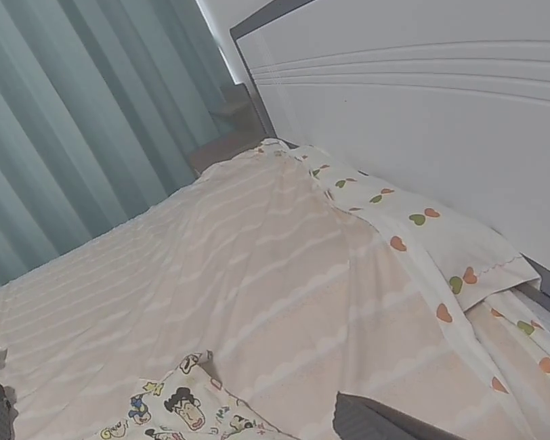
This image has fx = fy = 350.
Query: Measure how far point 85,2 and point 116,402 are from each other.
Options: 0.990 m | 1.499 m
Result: 1.499 m
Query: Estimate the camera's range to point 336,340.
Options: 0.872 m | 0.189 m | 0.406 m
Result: 0.406 m
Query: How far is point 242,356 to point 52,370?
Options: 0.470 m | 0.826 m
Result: 0.470 m
